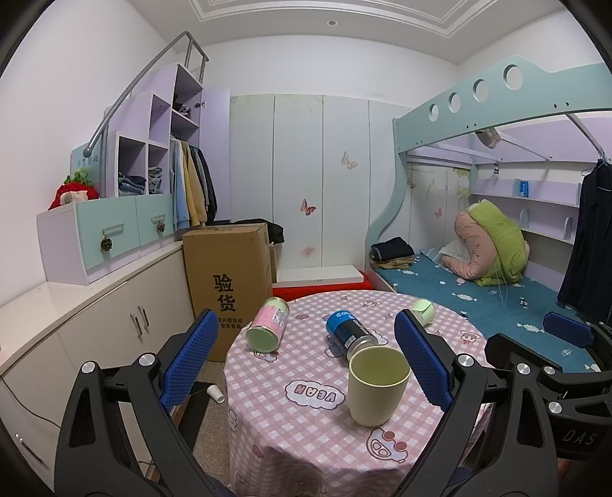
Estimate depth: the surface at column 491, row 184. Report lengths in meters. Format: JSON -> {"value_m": 1.636}
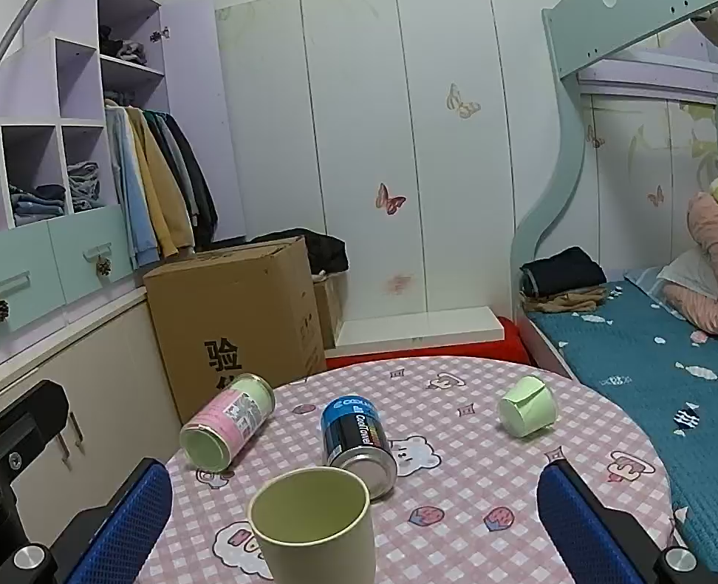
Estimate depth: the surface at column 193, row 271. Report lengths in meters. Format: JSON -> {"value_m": 1.234}
